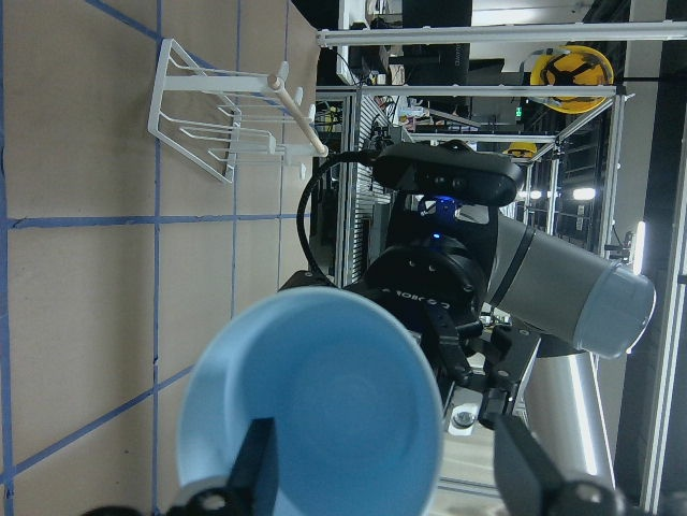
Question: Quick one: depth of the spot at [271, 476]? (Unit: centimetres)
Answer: 13.8 centimetres

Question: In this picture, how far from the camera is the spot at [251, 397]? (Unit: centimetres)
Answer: 17.9 centimetres

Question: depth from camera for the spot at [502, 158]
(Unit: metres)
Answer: 0.279 metres

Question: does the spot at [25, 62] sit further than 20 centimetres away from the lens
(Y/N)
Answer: Y

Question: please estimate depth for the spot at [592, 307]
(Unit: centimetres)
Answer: 36.8 centimetres

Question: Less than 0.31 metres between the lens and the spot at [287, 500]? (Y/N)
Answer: Y

